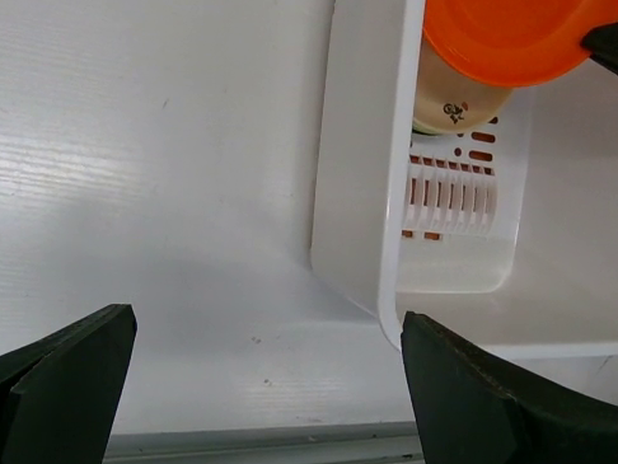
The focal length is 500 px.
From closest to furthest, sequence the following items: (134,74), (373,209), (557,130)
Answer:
(373,209)
(134,74)
(557,130)

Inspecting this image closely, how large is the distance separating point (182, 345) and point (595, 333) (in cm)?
33.3

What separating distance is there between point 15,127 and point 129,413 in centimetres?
23.6

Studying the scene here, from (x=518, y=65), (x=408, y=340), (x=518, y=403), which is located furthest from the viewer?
(x=518, y=65)

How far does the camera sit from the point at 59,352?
0.10 metres

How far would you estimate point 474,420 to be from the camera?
91 mm

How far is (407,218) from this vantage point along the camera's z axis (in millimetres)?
466

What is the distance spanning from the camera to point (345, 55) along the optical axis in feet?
1.27

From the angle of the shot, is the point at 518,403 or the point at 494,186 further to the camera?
the point at 494,186

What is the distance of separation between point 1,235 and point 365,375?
0.34m

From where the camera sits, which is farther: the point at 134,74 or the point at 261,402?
the point at 261,402

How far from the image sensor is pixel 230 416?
431mm

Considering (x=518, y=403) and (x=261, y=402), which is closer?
(x=518, y=403)

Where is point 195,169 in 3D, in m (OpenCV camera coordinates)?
(-0.093, -0.050, 0.405)

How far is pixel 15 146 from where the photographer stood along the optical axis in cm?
35.0

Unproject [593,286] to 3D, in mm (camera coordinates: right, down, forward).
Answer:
(253, 49, 452)

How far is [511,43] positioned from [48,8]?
0.32 meters

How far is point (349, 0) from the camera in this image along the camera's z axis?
395 millimetres

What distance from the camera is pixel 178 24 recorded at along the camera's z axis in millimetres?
393

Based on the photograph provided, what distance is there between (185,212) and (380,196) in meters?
0.18

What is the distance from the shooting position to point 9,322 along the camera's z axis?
35.3 centimetres

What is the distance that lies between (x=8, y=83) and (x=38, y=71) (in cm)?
2.2

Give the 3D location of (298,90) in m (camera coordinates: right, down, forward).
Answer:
(-0.010, -0.121, 0.439)
